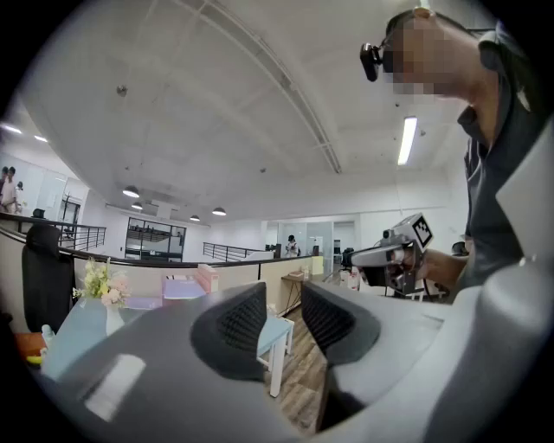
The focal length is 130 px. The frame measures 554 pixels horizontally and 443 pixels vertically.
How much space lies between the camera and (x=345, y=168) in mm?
3415

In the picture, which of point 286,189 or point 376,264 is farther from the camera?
point 286,189

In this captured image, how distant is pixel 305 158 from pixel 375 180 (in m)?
2.044

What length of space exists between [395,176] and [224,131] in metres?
4.461

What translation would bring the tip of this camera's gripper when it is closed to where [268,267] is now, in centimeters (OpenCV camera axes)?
(-15.0, 63.3, 167.8)

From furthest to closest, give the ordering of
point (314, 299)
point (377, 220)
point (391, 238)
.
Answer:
point (377, 220) > point (391, 238) > point (314, 299)

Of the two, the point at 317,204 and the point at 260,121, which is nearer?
the point at 260,121

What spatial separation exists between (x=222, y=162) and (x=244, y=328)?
4.362 m

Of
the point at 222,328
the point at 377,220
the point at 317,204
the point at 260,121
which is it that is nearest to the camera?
the point at 222,328

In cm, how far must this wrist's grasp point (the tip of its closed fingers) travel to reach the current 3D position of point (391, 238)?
27.7

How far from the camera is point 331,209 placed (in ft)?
11.729

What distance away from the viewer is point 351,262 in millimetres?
222

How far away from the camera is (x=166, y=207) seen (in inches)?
200.05

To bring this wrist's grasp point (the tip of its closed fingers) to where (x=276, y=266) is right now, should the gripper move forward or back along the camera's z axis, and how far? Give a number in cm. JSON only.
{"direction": "forward", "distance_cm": 182.2}

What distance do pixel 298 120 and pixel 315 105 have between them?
1.955 feet

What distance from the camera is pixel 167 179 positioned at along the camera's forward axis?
4.150 m

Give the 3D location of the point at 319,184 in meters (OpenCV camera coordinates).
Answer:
(1.280, -1.096, 3.877)

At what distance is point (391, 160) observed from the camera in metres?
2.658

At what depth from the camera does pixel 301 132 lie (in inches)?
99.33

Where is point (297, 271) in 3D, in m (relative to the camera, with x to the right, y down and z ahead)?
(0.364, 1.009, 2.430)

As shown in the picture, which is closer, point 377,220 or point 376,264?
point 376,264

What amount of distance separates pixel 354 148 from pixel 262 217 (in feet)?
11.891

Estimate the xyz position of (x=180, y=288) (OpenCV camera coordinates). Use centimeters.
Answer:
(-48.1, 33.8, 50.4)

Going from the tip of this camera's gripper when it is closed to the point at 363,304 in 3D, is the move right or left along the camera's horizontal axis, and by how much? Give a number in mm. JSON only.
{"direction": "right", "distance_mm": 31}

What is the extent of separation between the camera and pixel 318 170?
153.05 inches

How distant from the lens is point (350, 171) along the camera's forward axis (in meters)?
3.432

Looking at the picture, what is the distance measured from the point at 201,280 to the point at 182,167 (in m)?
4.620
